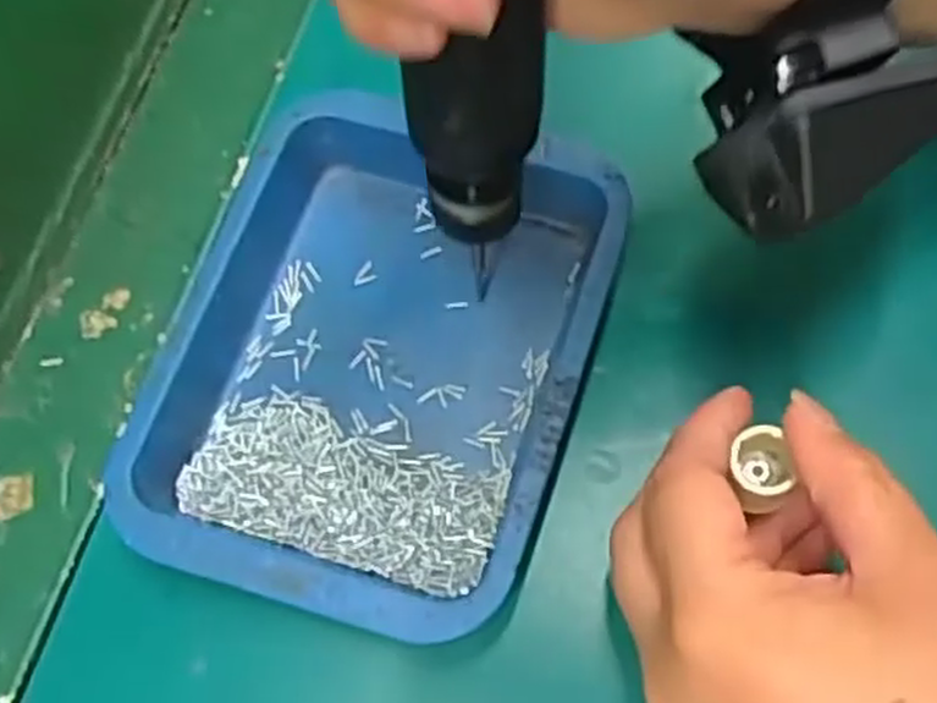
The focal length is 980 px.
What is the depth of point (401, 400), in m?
0.286
